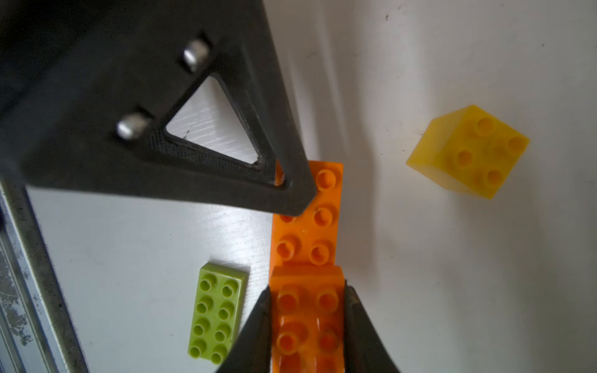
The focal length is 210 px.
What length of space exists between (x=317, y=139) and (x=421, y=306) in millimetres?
136

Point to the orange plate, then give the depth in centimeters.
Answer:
(319, 226), 9.4 centimeters

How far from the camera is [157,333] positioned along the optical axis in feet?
0.540

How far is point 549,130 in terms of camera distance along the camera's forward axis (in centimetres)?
13.7

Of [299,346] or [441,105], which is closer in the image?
[299,346]

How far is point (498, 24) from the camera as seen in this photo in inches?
5.21

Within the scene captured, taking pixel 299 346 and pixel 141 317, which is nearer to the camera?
pixel 299 346

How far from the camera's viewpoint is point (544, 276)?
147mm

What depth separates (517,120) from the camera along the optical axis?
13.7cm

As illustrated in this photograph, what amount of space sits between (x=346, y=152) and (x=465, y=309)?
5.39 inches

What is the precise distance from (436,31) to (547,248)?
158 mm

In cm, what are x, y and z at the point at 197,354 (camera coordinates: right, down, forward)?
(-7.7, 11.8, 15.5)

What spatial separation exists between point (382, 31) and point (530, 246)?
0.560ft

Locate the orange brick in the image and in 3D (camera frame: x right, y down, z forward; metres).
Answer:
(306, 310), at (0.002, 0.048, 0.085)

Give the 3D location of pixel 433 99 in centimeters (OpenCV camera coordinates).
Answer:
(8.7, -5.2, 13.8)

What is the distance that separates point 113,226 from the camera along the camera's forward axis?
0.516 ft

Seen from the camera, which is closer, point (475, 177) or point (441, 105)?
point (475, 177)

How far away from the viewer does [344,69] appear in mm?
139

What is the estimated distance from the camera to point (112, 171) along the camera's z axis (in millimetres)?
48
